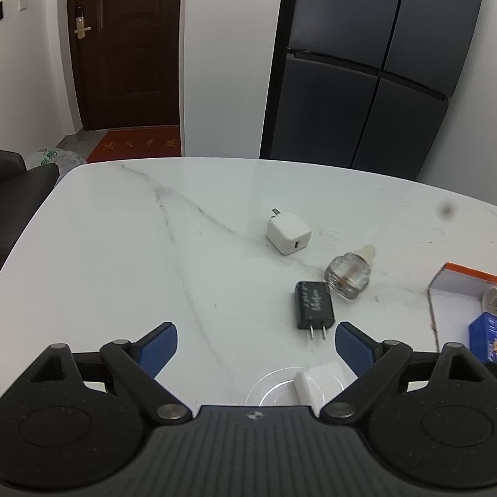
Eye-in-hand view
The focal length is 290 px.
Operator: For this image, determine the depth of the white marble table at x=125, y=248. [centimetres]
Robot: 31.1 centimetres
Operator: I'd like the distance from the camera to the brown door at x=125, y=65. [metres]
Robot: 1.491 metres
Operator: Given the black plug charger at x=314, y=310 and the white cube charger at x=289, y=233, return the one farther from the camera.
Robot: the white cube charger
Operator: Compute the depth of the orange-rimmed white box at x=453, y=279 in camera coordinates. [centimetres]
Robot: 30.0 centimetres
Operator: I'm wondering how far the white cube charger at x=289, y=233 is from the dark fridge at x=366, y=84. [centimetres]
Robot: 104.4 centimetres
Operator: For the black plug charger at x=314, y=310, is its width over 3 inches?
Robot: no
